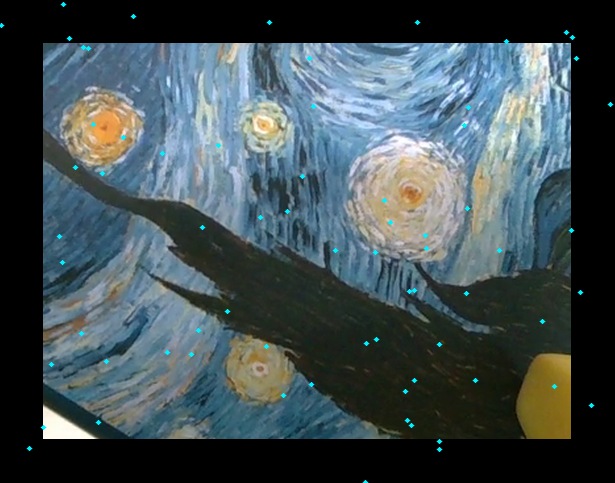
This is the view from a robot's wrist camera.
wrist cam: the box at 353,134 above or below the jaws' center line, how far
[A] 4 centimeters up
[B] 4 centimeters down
A
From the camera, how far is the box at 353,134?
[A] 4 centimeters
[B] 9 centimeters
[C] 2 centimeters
B
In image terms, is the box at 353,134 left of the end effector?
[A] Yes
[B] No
B
